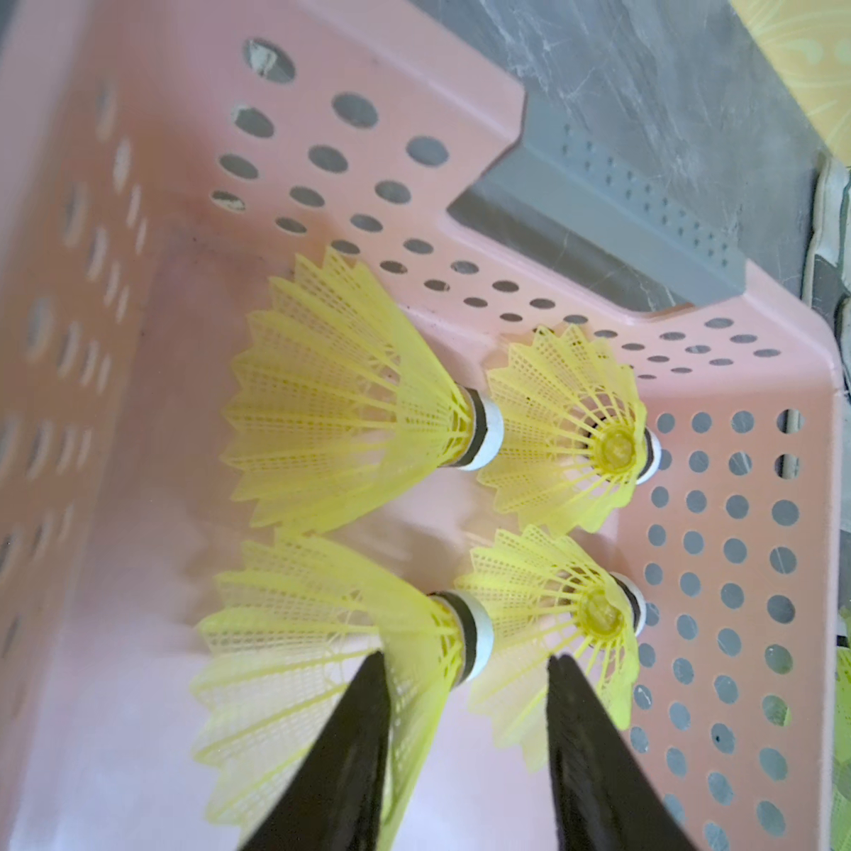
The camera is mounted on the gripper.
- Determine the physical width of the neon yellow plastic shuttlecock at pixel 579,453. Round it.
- 6 cm
